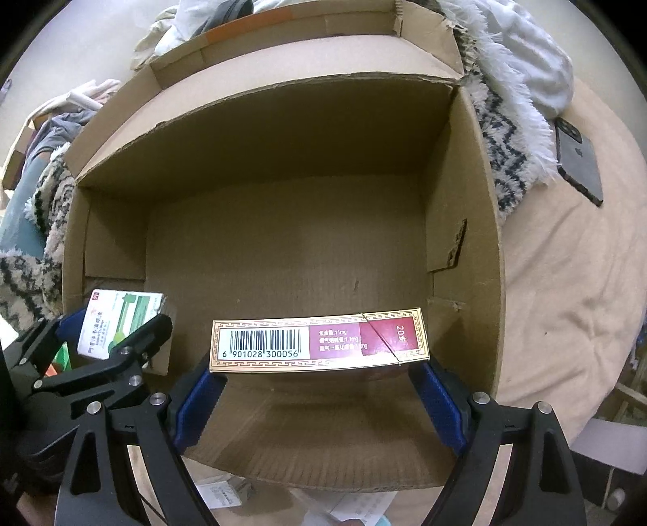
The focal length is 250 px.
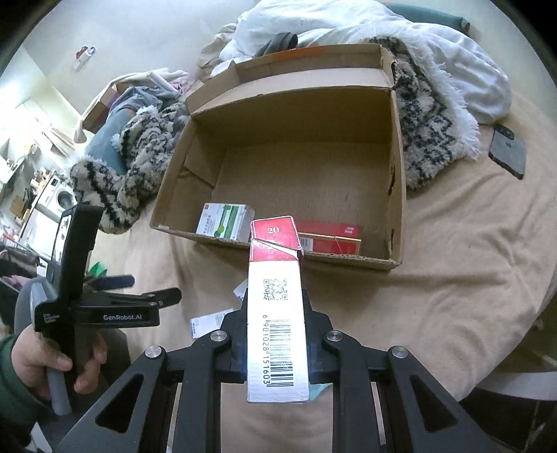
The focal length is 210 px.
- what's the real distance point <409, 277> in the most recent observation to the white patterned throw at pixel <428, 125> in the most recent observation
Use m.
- Roughly 0.200 m.
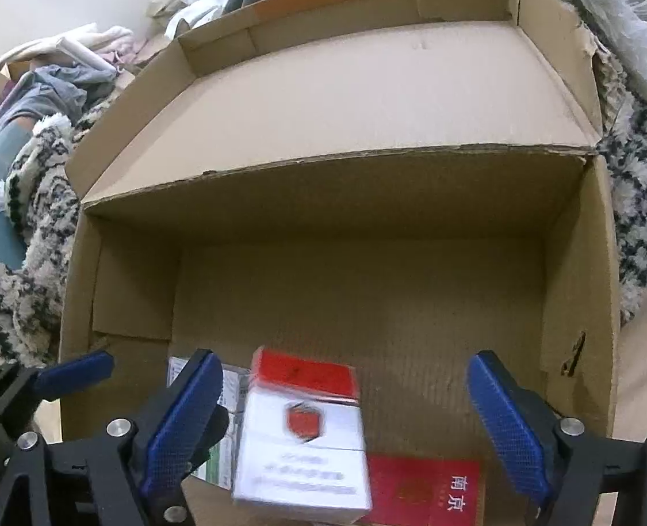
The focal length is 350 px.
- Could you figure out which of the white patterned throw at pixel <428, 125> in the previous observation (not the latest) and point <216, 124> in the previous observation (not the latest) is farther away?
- Point <216, 124> in the previous observation (not the latest), I'd say.
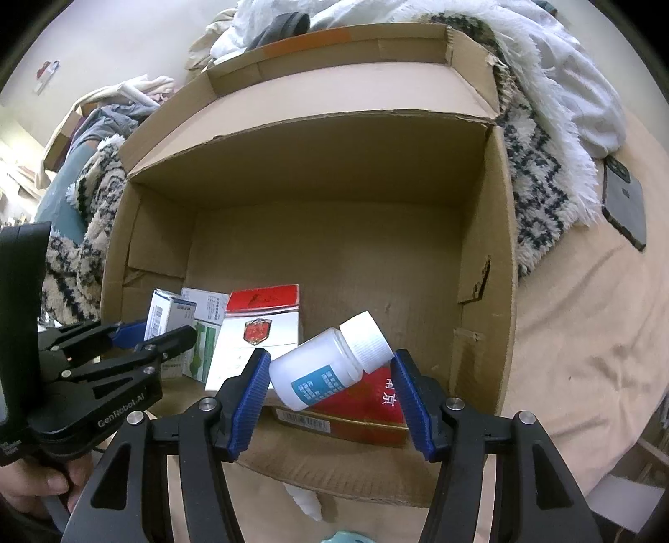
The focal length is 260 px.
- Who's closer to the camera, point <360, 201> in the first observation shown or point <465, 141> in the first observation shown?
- The nearer one is point <465, 141> in the first observation shown.
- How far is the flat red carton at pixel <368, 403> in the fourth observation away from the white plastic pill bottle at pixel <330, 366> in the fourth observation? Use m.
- My estimate is 0.048 m.
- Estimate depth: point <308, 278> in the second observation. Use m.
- Roughly 0.235 m.
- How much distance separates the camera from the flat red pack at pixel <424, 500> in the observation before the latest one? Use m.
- Around 0.132 m.
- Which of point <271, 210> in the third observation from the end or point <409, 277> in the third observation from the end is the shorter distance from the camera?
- Looks like point <409, 277> in the third observation from the end.
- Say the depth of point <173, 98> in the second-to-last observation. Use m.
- Around 0.253 m.
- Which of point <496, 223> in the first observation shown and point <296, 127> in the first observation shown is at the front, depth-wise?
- The closer one is point <496, 223> in the first observation shown.
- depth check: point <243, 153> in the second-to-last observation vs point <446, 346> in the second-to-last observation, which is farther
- Farther: point <446, 346> in the second-to-last observation
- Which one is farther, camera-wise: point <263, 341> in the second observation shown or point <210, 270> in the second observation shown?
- Point <210, 270> in the second observation shown is the more distant one.
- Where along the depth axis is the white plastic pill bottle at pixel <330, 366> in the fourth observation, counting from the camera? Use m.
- Approximately 0.109 m.
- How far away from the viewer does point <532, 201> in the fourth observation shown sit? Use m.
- 0.139 m from the camera.
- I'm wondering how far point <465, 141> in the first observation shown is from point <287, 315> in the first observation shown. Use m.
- Somewhere around 0.151 m.
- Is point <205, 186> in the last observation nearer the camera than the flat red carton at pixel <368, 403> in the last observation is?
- No.
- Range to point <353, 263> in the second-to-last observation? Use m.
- Roughly 0.212 m.
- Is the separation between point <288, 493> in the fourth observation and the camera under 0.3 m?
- Yes.
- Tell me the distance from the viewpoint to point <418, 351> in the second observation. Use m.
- About 0.158 m from the camera.
